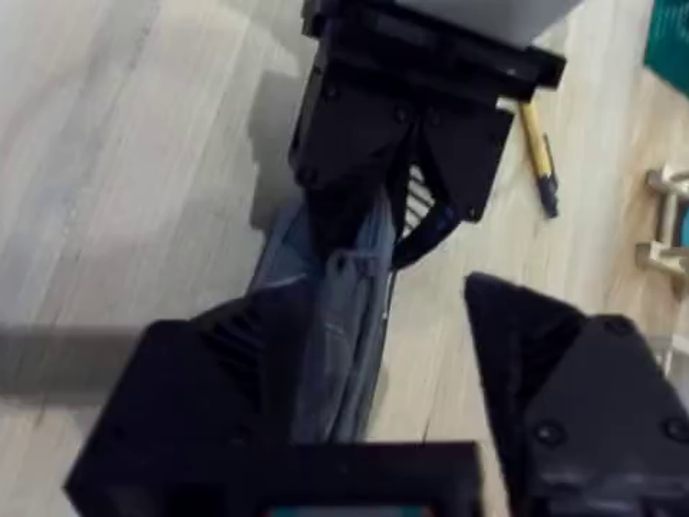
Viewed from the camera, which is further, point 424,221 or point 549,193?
point 549,193

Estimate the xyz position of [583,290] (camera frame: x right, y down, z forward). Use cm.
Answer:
(18.6, 2.5, 39.6)

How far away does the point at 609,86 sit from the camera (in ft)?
1.386

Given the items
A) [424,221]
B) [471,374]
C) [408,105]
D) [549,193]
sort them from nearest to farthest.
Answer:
[408,105], [424,221], [471,374], [549,193]

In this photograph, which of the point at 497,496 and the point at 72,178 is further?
the point at 497,496

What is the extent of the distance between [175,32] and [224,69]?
31mm

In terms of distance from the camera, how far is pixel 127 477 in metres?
0.105

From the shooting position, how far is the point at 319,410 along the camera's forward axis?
0.219m

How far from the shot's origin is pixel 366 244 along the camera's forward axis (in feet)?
0.767

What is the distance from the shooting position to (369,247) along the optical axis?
233mm

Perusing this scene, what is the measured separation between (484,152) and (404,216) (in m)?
0.048

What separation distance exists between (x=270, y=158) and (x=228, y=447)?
224 millimetres

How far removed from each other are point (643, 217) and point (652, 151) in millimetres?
61

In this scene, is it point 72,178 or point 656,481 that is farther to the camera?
point 72,178

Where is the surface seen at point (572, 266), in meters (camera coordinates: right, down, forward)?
(0.176, 0.006, 0.394)

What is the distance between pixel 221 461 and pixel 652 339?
389 mm

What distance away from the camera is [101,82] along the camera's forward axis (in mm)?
280

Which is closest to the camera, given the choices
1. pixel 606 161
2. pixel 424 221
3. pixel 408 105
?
pixel 408 105

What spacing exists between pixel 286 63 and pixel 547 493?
0.282 metres

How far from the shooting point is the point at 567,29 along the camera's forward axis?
40.8 centimetres

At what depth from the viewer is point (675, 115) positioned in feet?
1.486

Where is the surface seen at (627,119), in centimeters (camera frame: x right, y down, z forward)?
(24.2, -11.9, 42.9)

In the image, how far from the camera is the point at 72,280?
270mm
